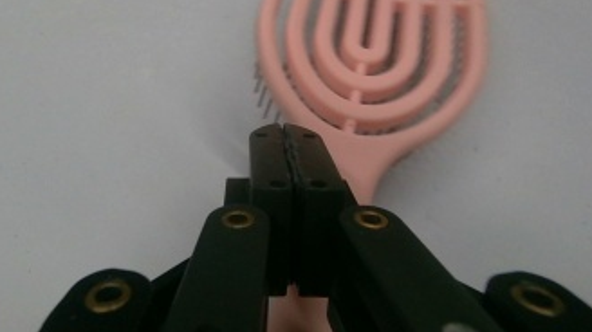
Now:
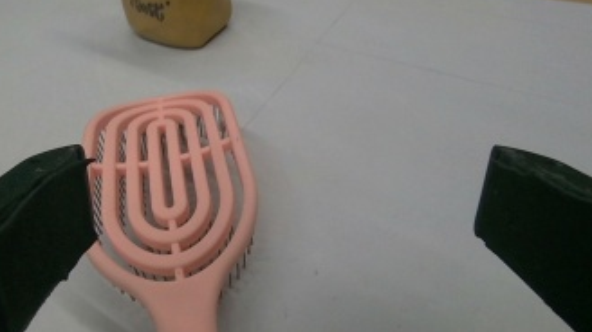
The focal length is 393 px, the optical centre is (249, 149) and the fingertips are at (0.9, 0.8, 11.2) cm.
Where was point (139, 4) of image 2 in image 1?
out of view
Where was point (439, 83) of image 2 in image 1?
out of view
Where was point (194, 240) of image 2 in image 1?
[381, 98]
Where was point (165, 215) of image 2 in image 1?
[356, 54]
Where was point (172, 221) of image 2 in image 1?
[362, 64]
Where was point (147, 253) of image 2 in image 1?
[322, 85]
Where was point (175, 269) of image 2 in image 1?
[348, 120]
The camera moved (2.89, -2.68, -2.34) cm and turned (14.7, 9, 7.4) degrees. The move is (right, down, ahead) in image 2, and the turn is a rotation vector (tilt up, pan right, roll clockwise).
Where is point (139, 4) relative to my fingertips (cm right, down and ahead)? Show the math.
In image 1: out of view, so can't triangulate
Estimated depth ≈ 28.5 cm
Right of the camera = (x - centre x) · depth / focal length = (139 - 249) · 28.5 / 393 = -8.0 cm
Down from the camera = (y - centre y) · depth / focal length = (4 - 149) · 28.5 / 393 = -10.5 cm
From the fingertips = (right, down, depth) - fingertips = (-8.0, -10.5, 28.5) - (0.9, 0.8, 11.2) = (-8.9, -11.3, 17.3) cm
Would the fingertips close on that exact spot? no
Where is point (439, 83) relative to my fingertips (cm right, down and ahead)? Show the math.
In image 1: out of view, so can't triangulate
Estimated depth ≈ 25.5 cm
Right of the camera = (x - centre x) · depth / focal length = (439 - 249) · 25.5 / 393 = 12.3 cm
Down from the camera = (y - centre y) · depth / focal length = (83 - 149) · 25.5 / 393 = -4.3 cm
From the fingertips = (right, down, depth) - fingertips = (12.3, -4.3, 25.5) - (0.9, 0.8, 11.2) = (11.4, -5.1, 14.3) cm
Would the fingertips close on that exact spot? no
